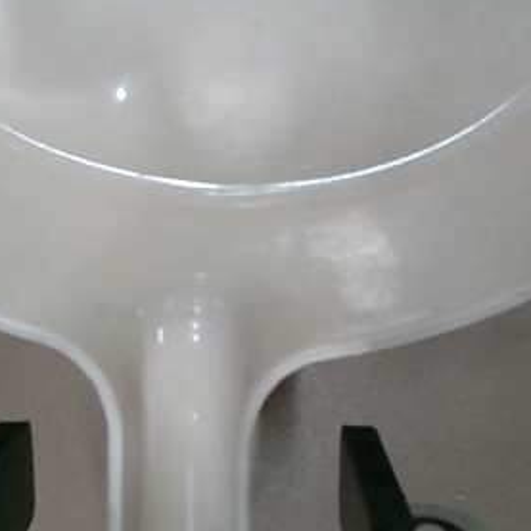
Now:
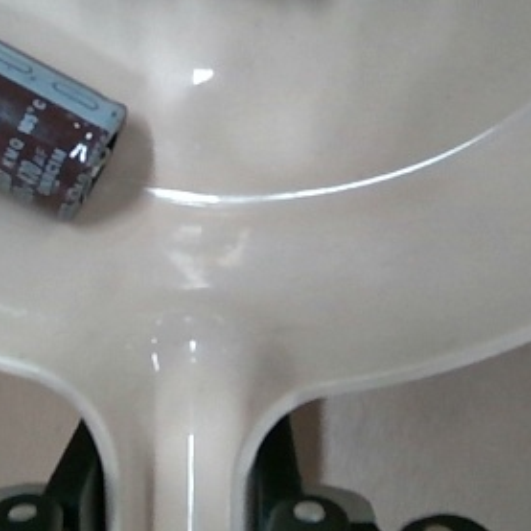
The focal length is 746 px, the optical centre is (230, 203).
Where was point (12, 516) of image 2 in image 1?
on the gripper
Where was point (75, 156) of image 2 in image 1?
moved
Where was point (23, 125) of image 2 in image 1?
moved
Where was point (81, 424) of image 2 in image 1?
on the gripper
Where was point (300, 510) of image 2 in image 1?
on the gripper
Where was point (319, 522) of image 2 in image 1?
on the gripper
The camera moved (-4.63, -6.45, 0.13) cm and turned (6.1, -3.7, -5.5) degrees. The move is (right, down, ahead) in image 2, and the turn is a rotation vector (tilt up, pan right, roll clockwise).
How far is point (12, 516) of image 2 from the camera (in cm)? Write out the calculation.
Match in image 1: it moves with the camera, so can't triangulate
Depth ≈ 11.7 cm
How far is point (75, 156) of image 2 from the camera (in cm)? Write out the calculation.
Match in image 1: it moved, so can't triangulate
Depth ≈ 16.9 cm
